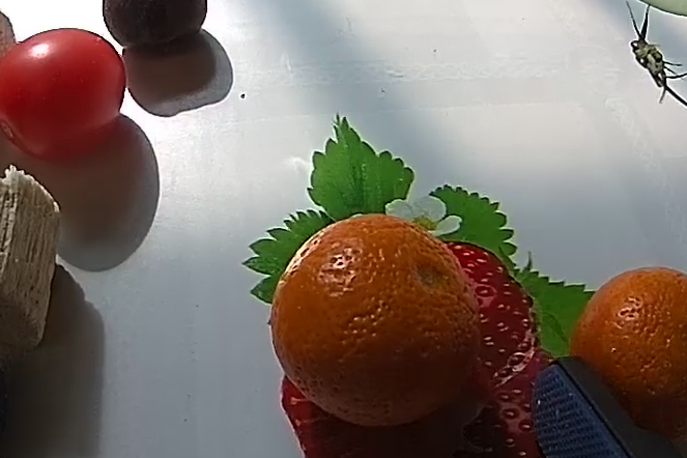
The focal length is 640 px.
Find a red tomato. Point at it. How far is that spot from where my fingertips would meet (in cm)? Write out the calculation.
Where the fingertips would meet: at (272, 351), depth ≈ 12.9 cm
Red tomato: at (56, 90), depth ≈ 12.5 cm
Forward = object depth − fingertip depth = 12.5 − 12.9 = -0.4 cm
Right of the fingertips ≈ -4.4 cm
Down from the fingertips ≈ -5.4 cm
Total distance = √(forward² + right² + down²) = √((-0.4)² + (-4.4)² + (-5.4)²) = 7.0 cm
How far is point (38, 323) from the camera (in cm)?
10.5
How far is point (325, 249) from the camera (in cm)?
9.7
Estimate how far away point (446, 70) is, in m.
0.16
